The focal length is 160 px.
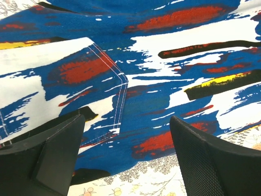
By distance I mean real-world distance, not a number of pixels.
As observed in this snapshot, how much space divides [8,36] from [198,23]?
8.96 inches

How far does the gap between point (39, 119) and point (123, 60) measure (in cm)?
12.3

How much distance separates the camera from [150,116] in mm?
221

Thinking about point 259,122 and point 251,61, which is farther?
point 259,122

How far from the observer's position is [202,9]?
0.202 meters

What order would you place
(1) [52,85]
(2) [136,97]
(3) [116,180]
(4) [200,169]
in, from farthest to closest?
(3) [116,180] > (2) [136,97] > (1) [52,85] > (4) [200,169]

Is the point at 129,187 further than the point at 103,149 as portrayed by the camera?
Yes

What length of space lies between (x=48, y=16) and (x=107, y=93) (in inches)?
4.34

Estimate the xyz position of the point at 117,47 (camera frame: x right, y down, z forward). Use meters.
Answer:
(-0.012, -0.064, 0.196)

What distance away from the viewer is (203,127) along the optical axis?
237 mm

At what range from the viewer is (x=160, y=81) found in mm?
212

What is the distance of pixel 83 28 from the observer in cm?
18.6

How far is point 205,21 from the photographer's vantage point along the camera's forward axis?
20.6 centimetres

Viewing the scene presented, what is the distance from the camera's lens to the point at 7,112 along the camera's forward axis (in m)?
0.176

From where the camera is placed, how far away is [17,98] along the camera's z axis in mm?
179

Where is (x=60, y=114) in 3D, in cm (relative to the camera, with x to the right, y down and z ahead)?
(-8.2, 1.9, 19.7)

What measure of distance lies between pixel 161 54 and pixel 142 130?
105mm
